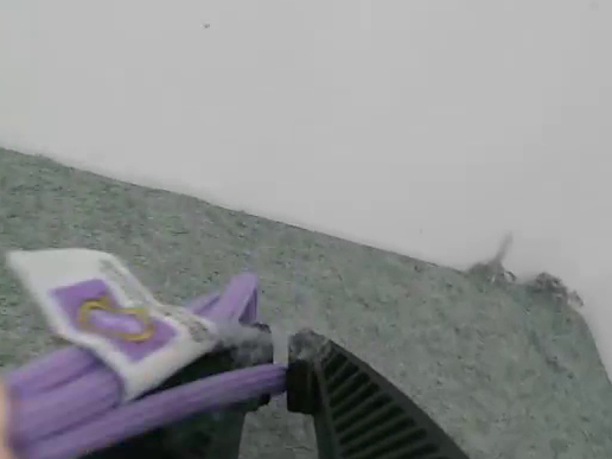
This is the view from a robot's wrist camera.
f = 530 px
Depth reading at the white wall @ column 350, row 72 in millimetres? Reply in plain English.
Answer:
The white wall @ column 350, row 72 sits about 369mm away.
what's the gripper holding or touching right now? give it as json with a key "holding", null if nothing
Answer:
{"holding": "bundle of purple cord with a paper label"}
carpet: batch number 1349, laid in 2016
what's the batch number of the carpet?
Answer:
the carpet's batch number is 1349.
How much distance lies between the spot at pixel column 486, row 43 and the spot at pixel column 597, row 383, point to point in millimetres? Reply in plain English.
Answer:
That's roughly 319mm.
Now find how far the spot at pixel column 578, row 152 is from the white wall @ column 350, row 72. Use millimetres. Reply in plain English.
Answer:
Straight line: 212mm.
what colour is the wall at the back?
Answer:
white, maybe slightly grey
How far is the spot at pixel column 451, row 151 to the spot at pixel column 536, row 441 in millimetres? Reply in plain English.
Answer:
Close to 229mm.
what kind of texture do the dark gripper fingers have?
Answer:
they have a row of ridges or slats along them.
